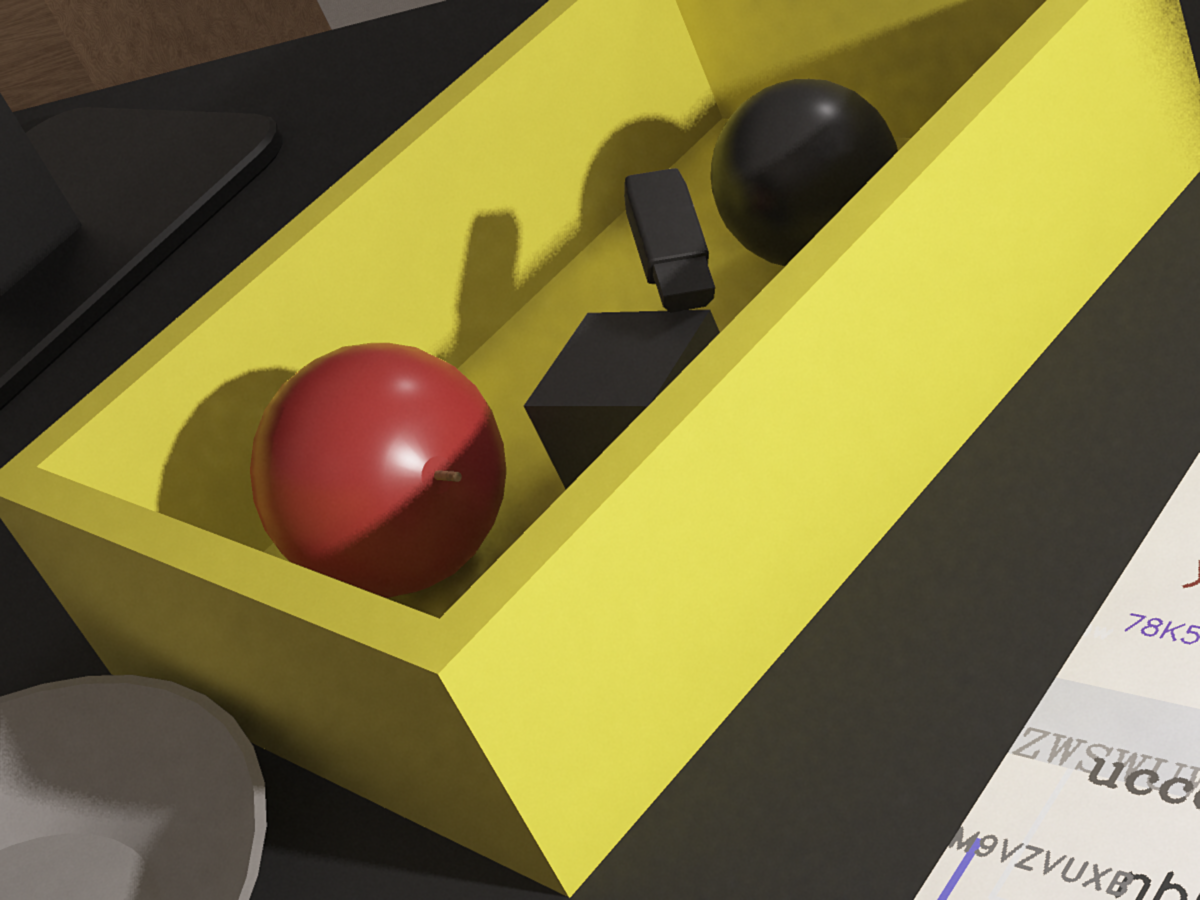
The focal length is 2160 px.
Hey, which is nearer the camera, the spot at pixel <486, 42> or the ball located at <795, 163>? The ball located at <795, 163>.
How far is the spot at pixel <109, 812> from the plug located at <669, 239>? About 217 mm.
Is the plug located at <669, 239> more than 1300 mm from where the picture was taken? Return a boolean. False
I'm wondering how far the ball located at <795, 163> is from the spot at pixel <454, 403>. About 126 mm.
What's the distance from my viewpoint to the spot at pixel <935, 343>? About 556 mm.
